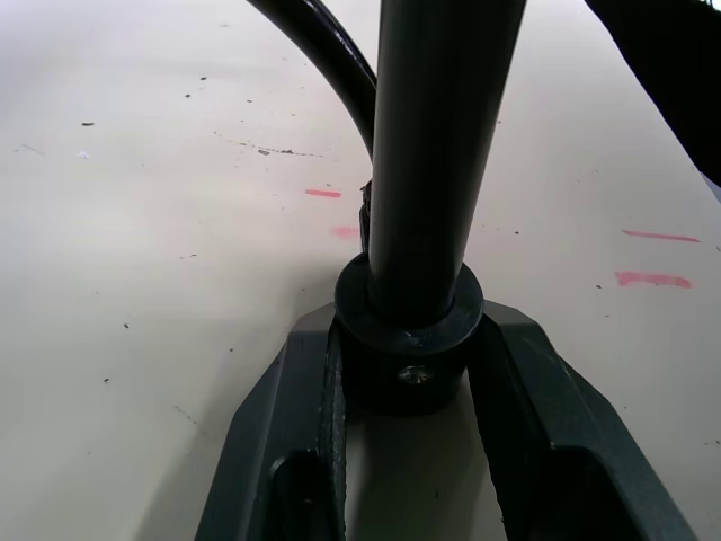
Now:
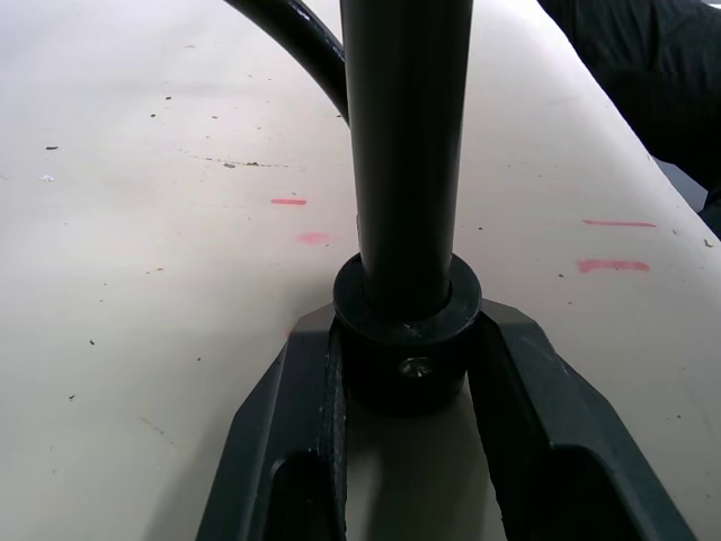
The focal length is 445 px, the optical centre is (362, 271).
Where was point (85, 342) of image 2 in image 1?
[118, 325]
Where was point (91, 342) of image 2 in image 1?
[125, 325]
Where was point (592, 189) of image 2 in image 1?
[634, 199]
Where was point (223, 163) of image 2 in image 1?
[257, 150]
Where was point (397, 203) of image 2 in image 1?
moved
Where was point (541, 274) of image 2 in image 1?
[577, 284]
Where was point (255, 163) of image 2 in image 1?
[289, 151]
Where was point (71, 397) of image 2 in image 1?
[106, 380]
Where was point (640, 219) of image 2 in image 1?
[684, 233]
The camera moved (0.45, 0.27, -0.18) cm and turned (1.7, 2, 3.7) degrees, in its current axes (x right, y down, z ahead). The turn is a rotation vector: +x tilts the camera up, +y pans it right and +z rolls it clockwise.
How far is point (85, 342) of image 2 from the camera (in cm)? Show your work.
Same point in image 1: (118, 325)
Lens distortion: small
Corrected for the turn = (118, 325) rotated by (-1.7, -2, -3.7) degrees = (101, 356)
Shift in x = 101 - 85 = 16 px
Pixels from centre = 101 - 362 = -261 px
Depth = (focal length × move right - pixels from centre × move ahead) / shift = (445 × 0.45 - (-261) × (-0.18)) / 16 = (200.25 - 46.98) / 16 = 153.27 / 16 = 9.6 cm
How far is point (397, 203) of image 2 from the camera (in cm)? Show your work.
Same point in image 1: it moved, so can't triangulate
Depth by eye ≈ 6.4 cm
